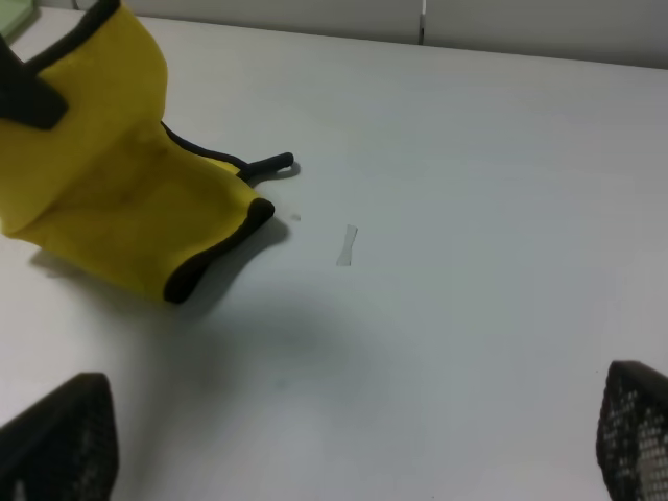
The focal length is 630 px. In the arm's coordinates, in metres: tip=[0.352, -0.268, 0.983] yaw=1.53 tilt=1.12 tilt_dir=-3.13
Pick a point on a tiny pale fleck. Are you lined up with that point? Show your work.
Tiny pale fleck: pixel (294, 218)
Going straight down, the gripper lands: below the picture
Gap right in the picture ≈ -0.062 m
Gap up in the picture ≈ 0.301 m
Picture right, in the arm's axes = (cos(yaw), sin(yaw)) = (cos(1.53), sin(1.53)) = (0.041, 0.999)
Picture up, in the arm's axes = (-sin(yaw), cos(yaw)) = (-0.999, 0.041)
Move = gap right × picture right + gap up × picture up = -0.062 × (0.041, 0.999) + 0.301 × (-0.999, 0.041) = (-0.303, -0.050) m
Goal = tip + move = (0.352, -0.268) + (-0.303, -0.050) = (0.049, -0.318) m
Length of the move = √((-0.303)² + (-0.050)²) = 0.307 m
Lined up (within 0.02 m)? 0.307 ≥ 0.02, so no
